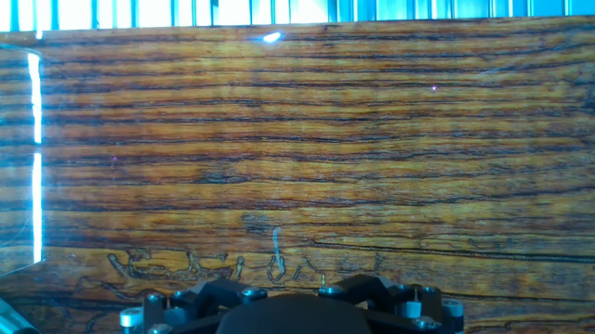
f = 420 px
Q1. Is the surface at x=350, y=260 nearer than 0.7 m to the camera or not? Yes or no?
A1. Yes

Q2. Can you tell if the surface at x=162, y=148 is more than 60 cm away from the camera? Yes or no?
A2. No

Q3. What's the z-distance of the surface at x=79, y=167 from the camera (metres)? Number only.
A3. 0.411

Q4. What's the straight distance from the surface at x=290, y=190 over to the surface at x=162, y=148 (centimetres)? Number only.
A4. 13.2

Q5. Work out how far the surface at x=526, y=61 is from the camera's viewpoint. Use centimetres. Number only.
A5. 42.0

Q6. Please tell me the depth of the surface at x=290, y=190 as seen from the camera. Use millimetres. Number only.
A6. 415

